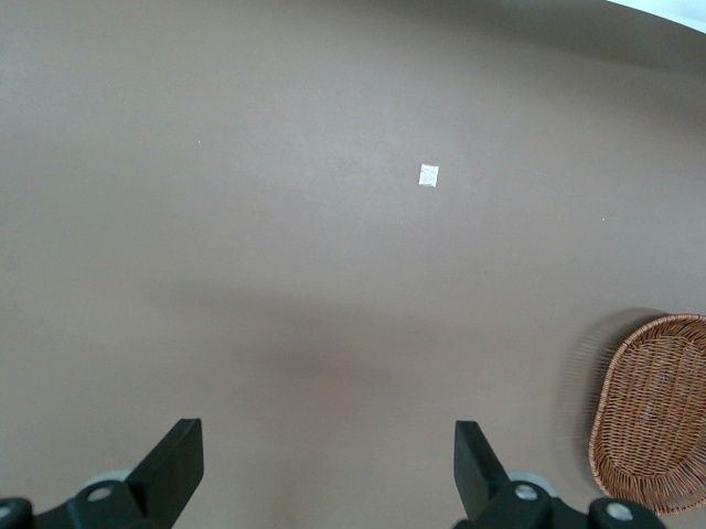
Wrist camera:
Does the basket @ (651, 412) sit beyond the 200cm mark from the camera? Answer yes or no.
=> no
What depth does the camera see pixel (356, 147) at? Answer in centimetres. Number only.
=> 57.5
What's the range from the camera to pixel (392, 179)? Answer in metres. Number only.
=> 0.583
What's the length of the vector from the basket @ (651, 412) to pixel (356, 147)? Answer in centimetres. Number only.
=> 59.0
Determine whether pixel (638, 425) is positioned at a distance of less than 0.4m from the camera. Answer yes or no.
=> no
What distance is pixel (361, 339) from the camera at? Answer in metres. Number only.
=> 0.613
